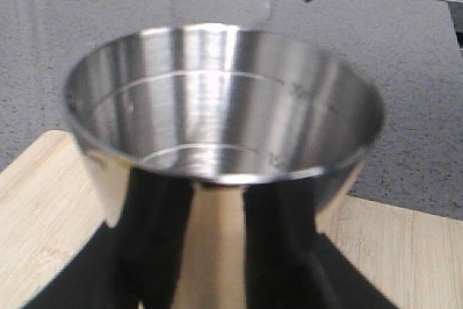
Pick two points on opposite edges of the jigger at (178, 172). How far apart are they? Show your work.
Actual size ~ 4.0 cm
Edges: (67, 105), (309, 251)
Apparent size = sqrt((309 - 67)**2 + (251 - 105)**2) = 283 px
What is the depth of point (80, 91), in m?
0.086
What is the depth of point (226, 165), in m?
0.108
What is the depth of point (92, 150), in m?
0.069
